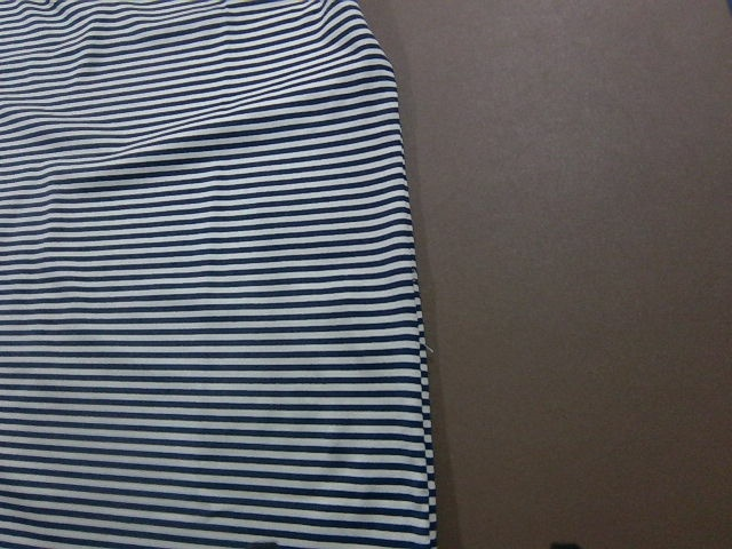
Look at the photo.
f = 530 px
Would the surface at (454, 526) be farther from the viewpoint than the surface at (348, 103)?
no
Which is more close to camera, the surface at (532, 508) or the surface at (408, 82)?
surface at (532, 508)
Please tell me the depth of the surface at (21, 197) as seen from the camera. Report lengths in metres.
0.337
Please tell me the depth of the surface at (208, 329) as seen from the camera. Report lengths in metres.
0.280
